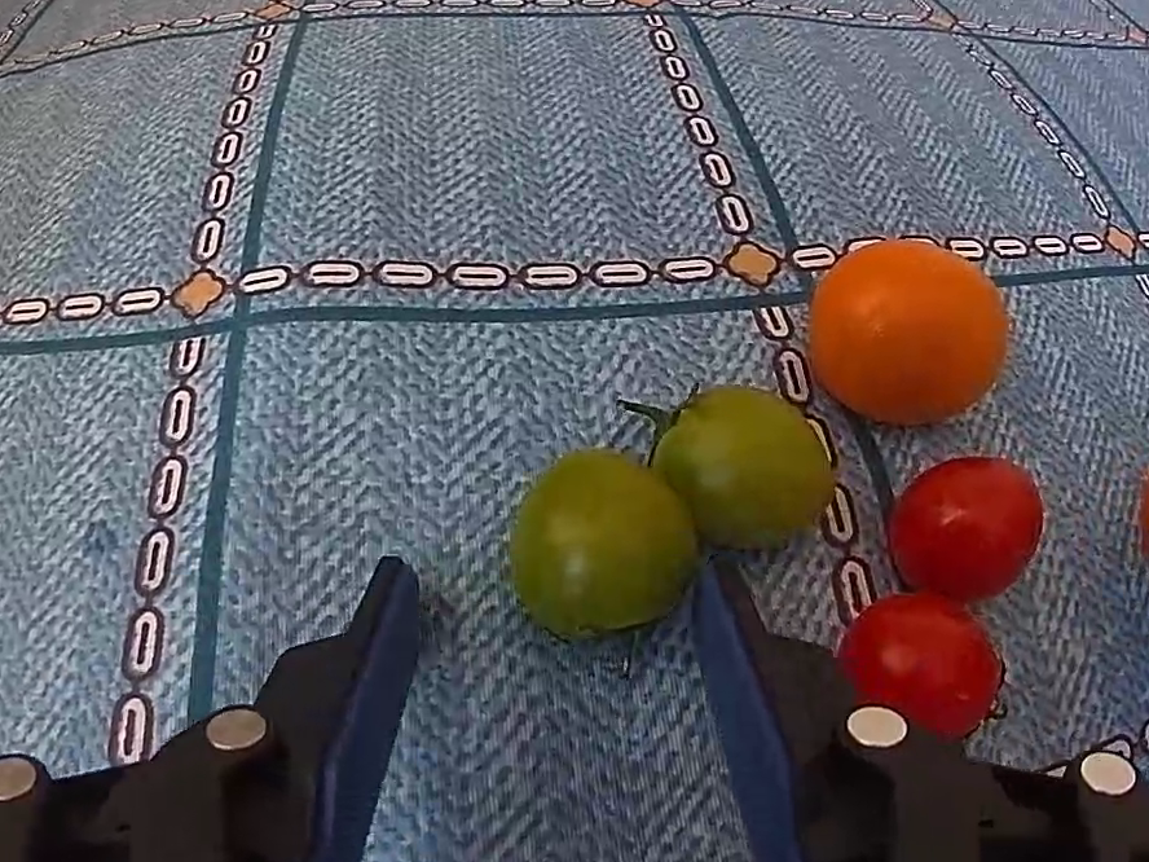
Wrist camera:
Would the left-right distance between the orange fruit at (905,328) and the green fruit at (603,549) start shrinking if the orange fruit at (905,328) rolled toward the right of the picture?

no

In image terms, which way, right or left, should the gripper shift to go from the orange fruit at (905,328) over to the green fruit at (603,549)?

left

